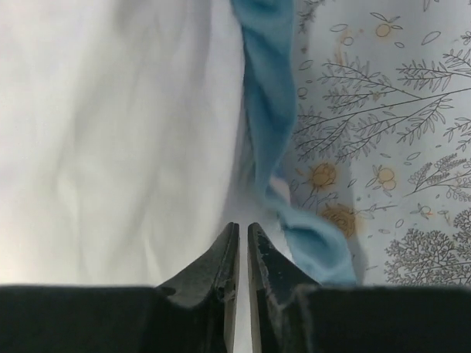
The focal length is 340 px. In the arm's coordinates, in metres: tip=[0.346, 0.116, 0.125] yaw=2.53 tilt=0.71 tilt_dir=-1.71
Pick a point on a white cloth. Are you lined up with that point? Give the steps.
White cloth: at (69, 139)
Spot straight below the gripper: (303, 174)
Gap right in the image ≈ -0.168 m
Gap up in the image ≈ 0.030 m
Image right, in the arm's axes = (cos(yaw), sin(yaw)) = (cos(2.53), sin(2.53)) = (-0.819, 0.574)
Image up, in the arm's axes = (-sin(yaw), cos(yaw)) = (-0.574, -0.819)
Move = gap right × image right + gap up × image up = -0.168 × (-0.819, 0.574) + 0.030 × (-0.574, -0.819) = (0.120, -0.121) m
Goal = tip + move = (0.346, 0.116) + (0.120, -0.121) = (0.466, -0.005) m
Distance to move = √(0.120² + (-0.121)²) = 0.170 m
Lined up (within 0.02 m)? 0.170 ≥ 0.02, so no
